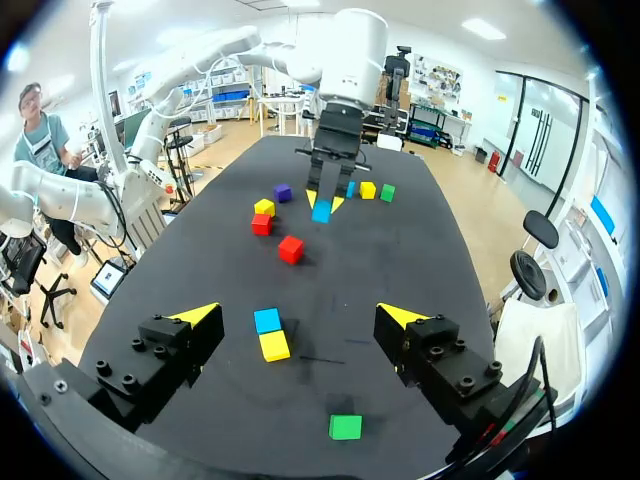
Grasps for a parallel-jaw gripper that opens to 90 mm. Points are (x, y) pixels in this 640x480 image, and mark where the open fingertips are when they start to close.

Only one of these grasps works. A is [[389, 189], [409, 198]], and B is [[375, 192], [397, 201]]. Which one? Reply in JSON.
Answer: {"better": "B", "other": "misses"}

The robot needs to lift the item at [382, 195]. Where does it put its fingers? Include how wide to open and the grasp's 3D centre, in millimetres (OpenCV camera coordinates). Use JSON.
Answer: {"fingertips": [[377, 192], [396, 199]], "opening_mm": 49, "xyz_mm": [202, -93, 500]}

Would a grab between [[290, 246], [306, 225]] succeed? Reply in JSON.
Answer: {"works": false, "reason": "finger_hits_object"}

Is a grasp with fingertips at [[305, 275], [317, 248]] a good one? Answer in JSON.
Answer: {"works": false, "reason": "misses"}

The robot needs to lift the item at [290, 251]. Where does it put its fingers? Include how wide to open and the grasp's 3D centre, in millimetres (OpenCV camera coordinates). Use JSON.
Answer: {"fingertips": [[281, 270], [303, 239]], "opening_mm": 78, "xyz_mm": [-23, 36, 355]}

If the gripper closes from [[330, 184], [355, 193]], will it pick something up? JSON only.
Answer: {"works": true}

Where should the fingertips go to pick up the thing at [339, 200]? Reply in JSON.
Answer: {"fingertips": [[326, 189], [354, 185]]}

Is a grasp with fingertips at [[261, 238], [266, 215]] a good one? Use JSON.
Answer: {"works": false, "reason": "blocked"}

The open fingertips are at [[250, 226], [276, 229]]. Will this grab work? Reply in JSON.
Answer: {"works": true}

